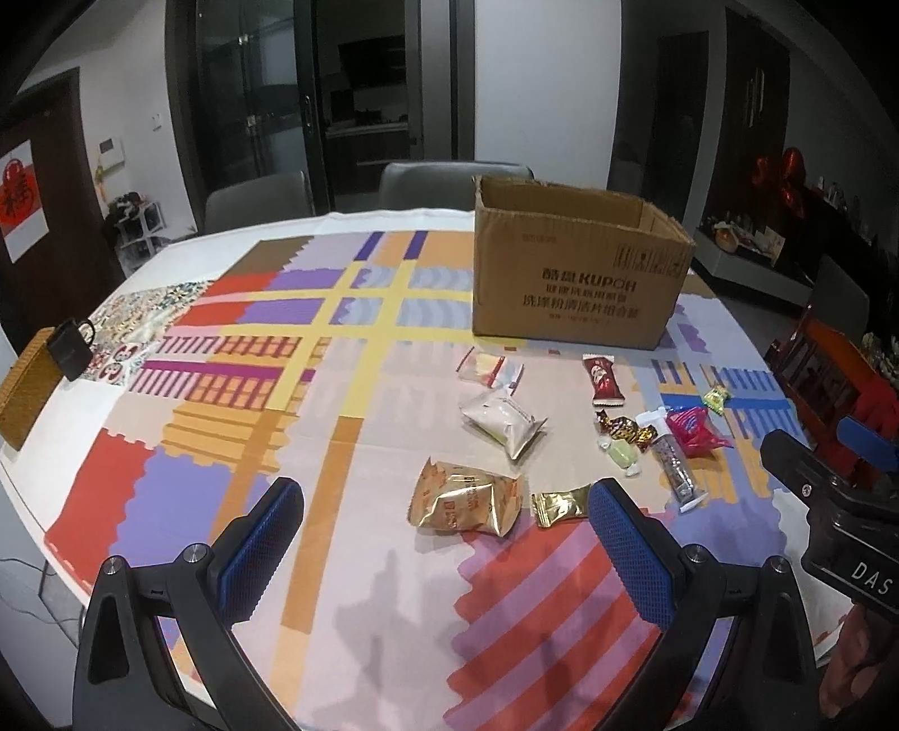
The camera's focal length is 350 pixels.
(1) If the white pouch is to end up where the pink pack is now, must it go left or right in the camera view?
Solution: Right
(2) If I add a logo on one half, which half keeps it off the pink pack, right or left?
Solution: Left
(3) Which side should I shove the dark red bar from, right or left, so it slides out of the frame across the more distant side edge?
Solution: Right
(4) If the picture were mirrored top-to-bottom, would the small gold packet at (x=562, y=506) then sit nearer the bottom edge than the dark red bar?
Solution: No
